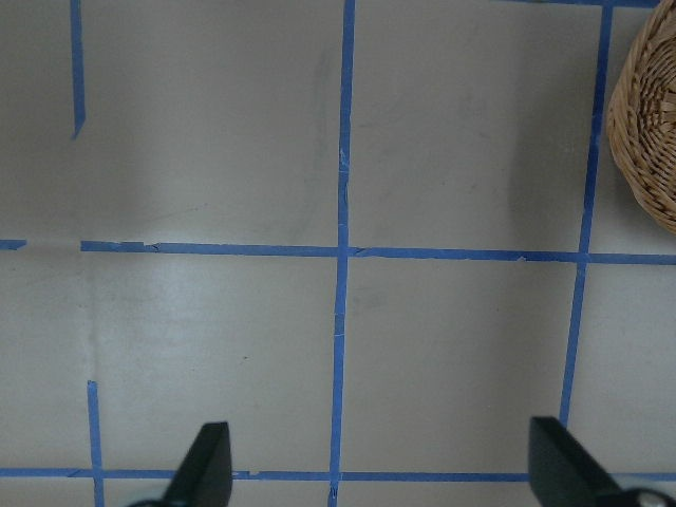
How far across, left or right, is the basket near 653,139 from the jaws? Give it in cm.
right: 27.3
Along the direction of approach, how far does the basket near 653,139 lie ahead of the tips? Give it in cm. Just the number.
30.7
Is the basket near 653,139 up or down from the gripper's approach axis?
up
